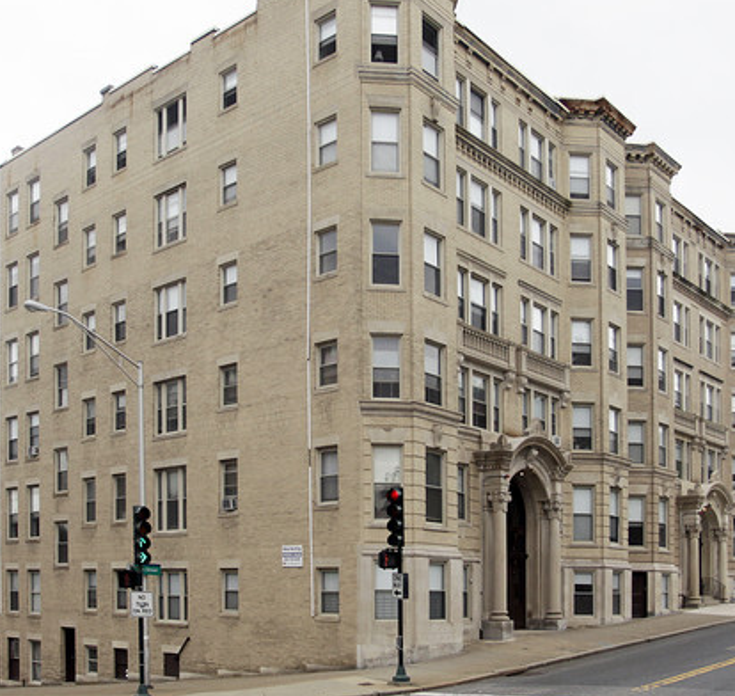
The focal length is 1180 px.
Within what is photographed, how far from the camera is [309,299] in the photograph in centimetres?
3596

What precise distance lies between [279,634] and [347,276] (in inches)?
430

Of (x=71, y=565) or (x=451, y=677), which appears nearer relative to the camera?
(x=451, y=677)

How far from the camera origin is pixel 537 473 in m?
41.6

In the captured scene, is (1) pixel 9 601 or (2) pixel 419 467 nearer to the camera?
(2) pixel 419 467

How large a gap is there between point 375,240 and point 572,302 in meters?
14.0

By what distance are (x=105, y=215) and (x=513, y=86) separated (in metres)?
16.8

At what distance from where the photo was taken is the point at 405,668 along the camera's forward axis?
3097cm

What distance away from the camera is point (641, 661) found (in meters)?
32.0

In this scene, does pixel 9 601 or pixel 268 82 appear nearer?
pixel 268 82

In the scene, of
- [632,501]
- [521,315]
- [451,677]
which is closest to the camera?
[451,677]

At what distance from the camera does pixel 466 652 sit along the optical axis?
3523 cm

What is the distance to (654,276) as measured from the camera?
171 ft

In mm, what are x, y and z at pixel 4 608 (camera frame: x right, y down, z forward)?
(-16136, 11556, 52627)

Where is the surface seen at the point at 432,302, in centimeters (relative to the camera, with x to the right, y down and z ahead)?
(196, -137, 3581)

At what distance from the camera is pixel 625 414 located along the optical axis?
48538 mm

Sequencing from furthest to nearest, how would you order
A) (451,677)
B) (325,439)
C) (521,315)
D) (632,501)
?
(632,501)
(521,315)
(325,439)
(451,677)

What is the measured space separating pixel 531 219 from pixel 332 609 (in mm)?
17559

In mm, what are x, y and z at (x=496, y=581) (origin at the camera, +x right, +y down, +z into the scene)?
(4217, 7647, 38815)

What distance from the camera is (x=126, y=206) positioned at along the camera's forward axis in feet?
150

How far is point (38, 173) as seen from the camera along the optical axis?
51.8m

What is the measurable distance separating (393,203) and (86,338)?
18210 mm

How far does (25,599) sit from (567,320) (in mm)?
25857
